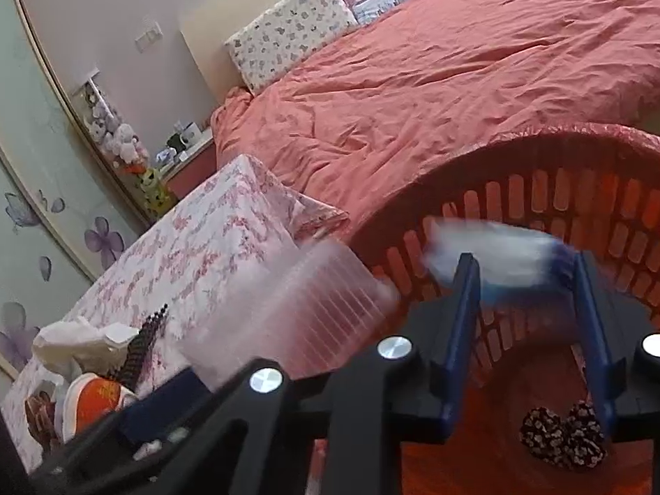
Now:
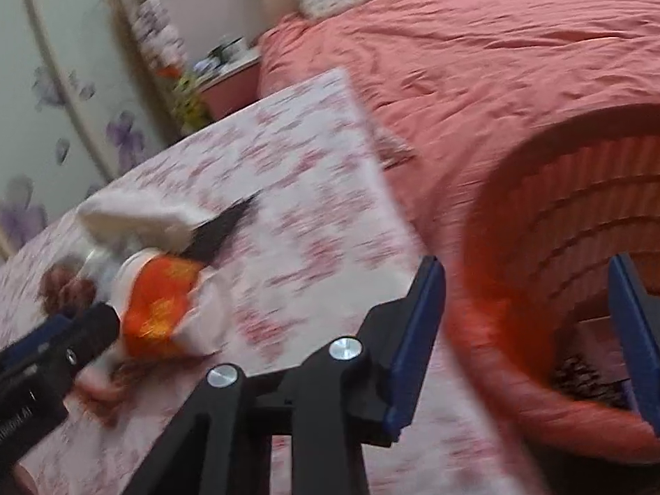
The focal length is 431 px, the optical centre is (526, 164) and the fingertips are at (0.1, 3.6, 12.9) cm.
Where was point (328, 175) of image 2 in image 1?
[216, 279]
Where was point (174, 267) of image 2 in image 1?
[103, 388]
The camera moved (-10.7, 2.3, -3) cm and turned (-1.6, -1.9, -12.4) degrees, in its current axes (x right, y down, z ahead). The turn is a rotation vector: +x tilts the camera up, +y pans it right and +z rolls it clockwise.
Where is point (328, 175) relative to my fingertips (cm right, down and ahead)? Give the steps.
Match in image 1: (216, 279)
Lens distortion: too large to triangulate
Depth by eye ~ 32.9 cm
Right of the camera ~ -16.4 cm
Down from the camera ~ 0.9 cm
From the fingertips = (right, down, depth) - fingertips = (-16.4, 0.9, 32.9) - (0.1, 3.6, 12.9) = (-16.5, -2.7, 20.0) cm
Between the fingers? no
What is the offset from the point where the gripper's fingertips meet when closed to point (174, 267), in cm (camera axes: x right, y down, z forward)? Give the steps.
Match in image 1: (103, 388)
Lens distortion: too large to triangulate
Depth by eye ~ 20.8 cm
Right of the camera ~ -23.5 cm
Down from the camera ~ 6.8 cm
From the fingertips = (right, down, depth) - fingertips = (-23.5, 6.8, 20.8) - (0.1, 3.6, 12.9) = (-23.6, 3.2, 7.9) cm
Between the fingers? no
